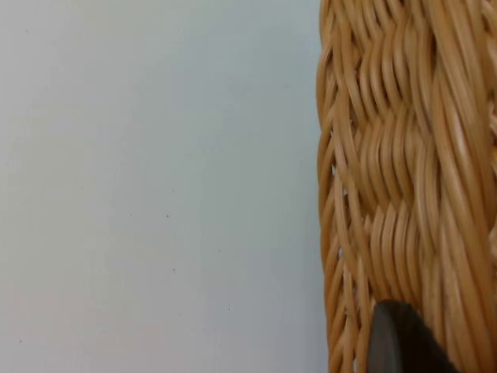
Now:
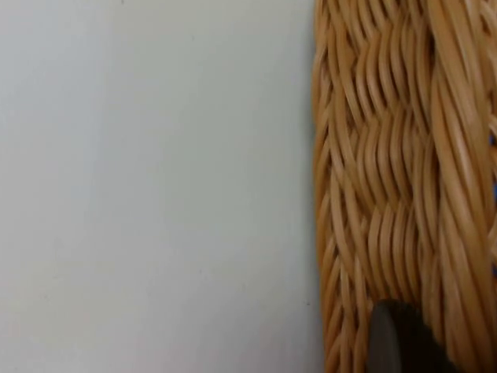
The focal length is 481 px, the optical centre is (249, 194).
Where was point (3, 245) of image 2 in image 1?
out of view
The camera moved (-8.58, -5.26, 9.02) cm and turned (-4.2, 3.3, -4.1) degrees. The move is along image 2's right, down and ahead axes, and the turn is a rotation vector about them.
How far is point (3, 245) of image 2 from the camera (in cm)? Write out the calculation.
Match in image 1: out of view, so can't triangulate
Depth ≈ 13.1 cm
